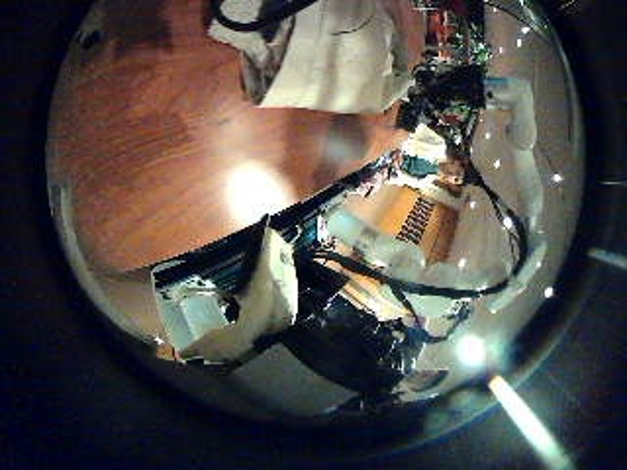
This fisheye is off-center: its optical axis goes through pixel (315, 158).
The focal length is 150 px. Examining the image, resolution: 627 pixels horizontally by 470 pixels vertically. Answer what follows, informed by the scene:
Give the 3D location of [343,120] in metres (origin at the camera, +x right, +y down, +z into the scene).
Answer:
(0.050, -0.069, 0.259)

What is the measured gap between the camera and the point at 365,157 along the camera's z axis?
37.6 cm

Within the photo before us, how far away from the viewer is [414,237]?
13.471 ft

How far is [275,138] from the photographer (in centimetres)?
17.6

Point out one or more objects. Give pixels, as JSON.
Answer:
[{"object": "wooden table", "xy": [167, 157]}, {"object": "clothing", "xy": [343, 55]}]

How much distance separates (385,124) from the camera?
40.0 centimetres

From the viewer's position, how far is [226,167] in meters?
0.144

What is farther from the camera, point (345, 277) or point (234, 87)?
point (345, 277)

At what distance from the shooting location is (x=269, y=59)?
11.9cm

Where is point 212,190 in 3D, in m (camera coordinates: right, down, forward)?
(-0.113, 0.035, 0.140)

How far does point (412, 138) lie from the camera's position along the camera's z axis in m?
1.013

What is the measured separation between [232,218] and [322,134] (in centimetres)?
17.8

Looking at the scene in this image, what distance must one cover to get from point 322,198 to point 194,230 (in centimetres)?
33.9

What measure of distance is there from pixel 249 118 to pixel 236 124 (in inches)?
0.62

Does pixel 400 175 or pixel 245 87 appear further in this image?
pixel 400 175

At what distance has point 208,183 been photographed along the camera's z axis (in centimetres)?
13.4

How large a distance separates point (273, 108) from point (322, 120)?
0.083 metres

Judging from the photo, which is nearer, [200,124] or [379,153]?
[200,124]
